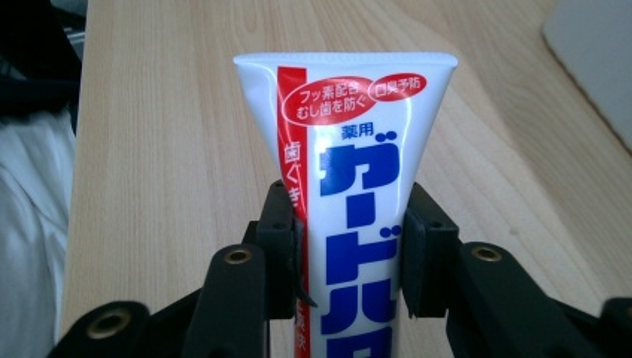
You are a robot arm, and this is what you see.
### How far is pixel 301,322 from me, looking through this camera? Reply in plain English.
Estimated at 8.7 centimetres.

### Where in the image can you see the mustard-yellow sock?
I don't see the mustard-yellow sock anywhere in the frame.

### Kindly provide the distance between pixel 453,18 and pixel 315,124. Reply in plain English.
Best guess: 20.6 centimetres.

